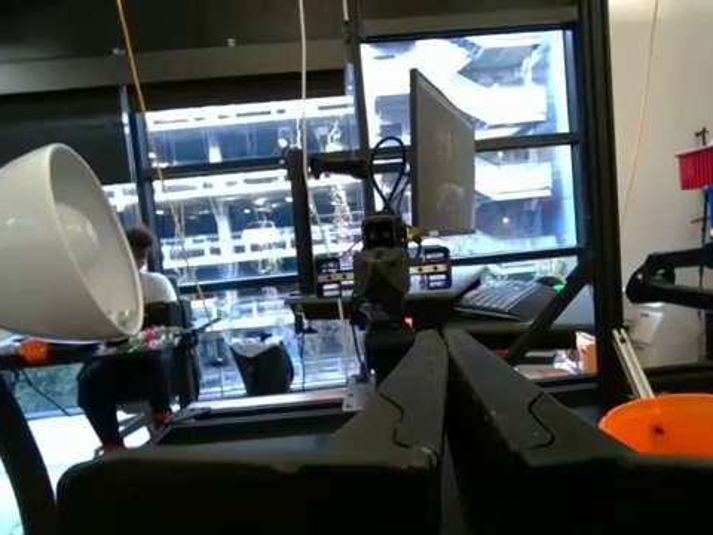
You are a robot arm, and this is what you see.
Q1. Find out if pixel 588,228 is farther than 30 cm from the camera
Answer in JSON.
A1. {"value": true}

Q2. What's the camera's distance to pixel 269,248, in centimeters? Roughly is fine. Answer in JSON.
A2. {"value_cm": 343}

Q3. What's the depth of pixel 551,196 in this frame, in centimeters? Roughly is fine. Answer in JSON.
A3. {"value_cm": 348}

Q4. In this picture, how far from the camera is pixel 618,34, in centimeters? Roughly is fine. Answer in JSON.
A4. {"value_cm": 297}

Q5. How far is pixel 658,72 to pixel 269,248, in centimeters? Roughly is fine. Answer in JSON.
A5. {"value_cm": 283}

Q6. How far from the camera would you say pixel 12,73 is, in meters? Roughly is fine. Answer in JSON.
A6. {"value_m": 3.22}

